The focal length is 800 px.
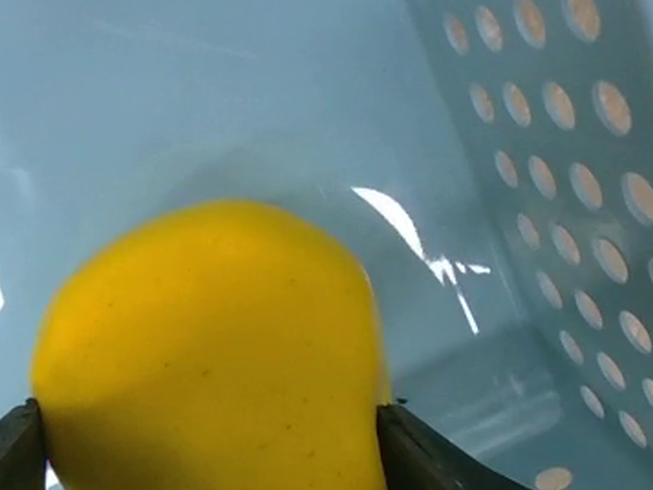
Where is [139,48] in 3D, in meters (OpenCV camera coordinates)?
(-0.042, -0.043, 0.175)

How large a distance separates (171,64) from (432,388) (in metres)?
0.10

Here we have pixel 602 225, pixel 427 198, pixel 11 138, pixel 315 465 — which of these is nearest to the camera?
pixel 315 465

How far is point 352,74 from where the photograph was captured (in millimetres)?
185

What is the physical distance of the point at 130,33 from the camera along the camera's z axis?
0.17 meters

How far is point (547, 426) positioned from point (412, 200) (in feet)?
0.23

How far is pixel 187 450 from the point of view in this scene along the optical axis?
12.4cm

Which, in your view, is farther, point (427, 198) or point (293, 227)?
point (427, 198)

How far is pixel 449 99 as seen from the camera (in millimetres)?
186

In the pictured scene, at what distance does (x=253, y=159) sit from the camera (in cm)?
18.5

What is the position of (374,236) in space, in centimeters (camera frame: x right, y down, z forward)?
(1.1, -0.2, 19.4)

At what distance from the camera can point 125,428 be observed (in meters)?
0.13

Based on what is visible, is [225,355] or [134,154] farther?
[134,154]

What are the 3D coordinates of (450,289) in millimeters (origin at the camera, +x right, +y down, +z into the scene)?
(30, 11, 200)

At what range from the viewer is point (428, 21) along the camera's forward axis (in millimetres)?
175

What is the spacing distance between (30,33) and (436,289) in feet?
0.37

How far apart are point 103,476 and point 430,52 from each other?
115mm

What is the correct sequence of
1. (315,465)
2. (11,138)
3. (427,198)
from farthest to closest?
(427,198)
(11,138)
(315,465)

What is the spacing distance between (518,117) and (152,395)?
3.41 inches

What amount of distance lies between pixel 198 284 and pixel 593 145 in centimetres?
6.9

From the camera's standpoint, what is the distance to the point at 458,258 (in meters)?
0.20

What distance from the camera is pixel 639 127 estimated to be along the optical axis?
12.2 cm
